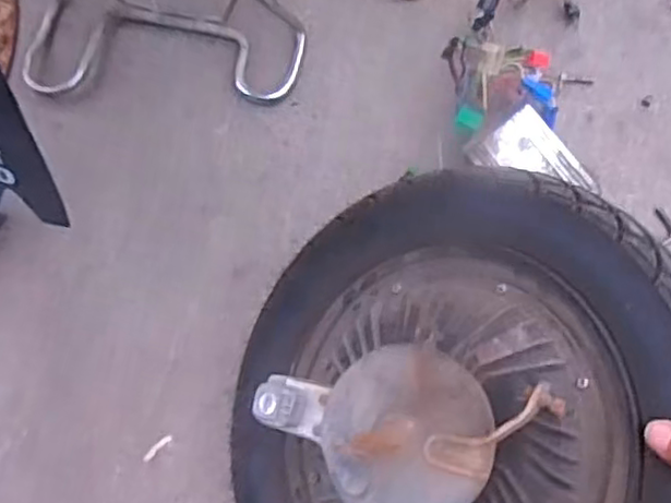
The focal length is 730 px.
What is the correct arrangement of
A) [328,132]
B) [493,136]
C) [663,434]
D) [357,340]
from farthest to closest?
[328,132] > [493,136] > [357,340] > [663,434]

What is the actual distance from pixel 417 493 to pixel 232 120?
39.4 cm

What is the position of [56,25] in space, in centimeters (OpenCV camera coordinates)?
(-26.2, -21.5, 72.4)

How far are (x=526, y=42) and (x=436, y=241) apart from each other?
264 millimetres

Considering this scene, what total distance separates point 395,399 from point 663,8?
1.532 ft

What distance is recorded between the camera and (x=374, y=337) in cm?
51.3

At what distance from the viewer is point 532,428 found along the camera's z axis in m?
0.442

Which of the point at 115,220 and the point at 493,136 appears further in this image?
the point at 115,220

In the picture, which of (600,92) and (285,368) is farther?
(600,92)

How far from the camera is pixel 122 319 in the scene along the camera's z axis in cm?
66.8

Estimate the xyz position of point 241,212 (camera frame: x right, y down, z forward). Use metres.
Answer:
(-0.082, -0.036, 0.670)

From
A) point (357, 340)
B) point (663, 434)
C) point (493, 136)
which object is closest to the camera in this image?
point (663, 434)

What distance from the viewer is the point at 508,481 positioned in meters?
0.445

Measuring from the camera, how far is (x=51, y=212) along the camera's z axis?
1.362 feet

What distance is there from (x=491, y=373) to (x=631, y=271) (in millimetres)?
108

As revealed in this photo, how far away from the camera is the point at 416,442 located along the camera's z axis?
43.6 centimetres

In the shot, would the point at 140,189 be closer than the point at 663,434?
No

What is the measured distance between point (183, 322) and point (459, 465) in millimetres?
317

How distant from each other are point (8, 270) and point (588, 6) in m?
0.584

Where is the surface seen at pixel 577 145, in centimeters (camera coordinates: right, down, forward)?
(21.9, -9.5, 63.4)

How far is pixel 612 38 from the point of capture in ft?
2.149

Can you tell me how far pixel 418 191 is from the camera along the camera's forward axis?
526 mm

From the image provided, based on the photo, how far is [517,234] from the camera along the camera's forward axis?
0.477 m
